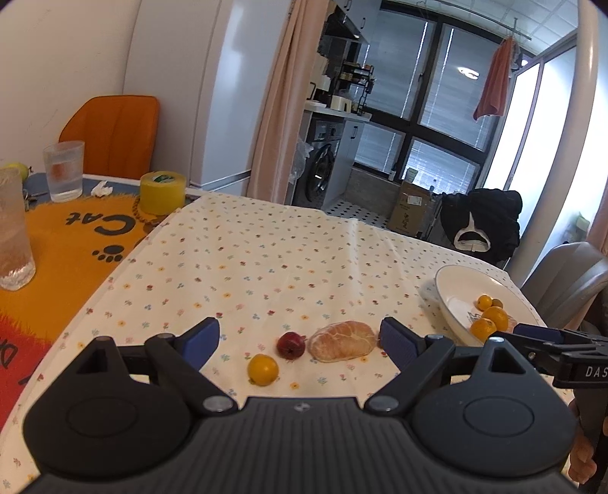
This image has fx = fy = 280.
(1) Estimate the small dark red fruit located at (291, 345)'s real width, not how big it looks in the image.
1: 2.6cm
2: 8.4cm
3: 4.6cm
4: 1.4cm
Solution: 1
(2) Depth estimate for the yellow tape roll located at (162, 192), please.
1: 19.5cm
2: 39.6cm
3: 9.6cm
4: 4.7cm
Solution: 2
(3) Which of these is closer to the viewer: the white plate located at (454, 281) or the orange chair located at (114, 129)?
1: the orange chair
2: the white plate
Solution: 2
(4) which one is more distant the peeled citrus segment located at (341, 345) or the small yellow fruit located at (262, 369)
1: the peeled citrus segment
2: the small yellow fruit
Solution: 1
(5) What's the depth to the small dark red fruit located at (291, 345)?
1: 8.3cm
2: 14.0cm
3: 23.9cm
Solution: 3
